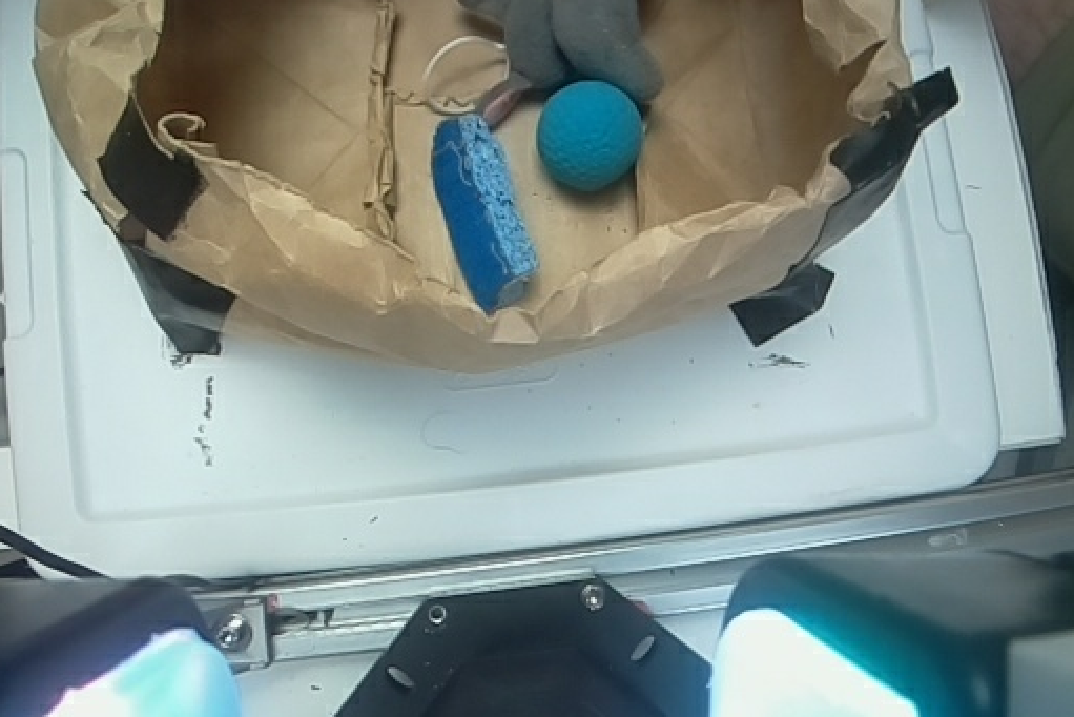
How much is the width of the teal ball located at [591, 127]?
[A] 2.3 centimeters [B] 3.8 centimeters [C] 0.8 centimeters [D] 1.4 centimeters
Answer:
B
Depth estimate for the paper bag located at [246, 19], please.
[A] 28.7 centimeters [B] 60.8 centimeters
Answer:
A
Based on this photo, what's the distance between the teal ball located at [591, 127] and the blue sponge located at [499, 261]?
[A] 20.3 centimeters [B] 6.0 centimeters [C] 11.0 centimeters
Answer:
B
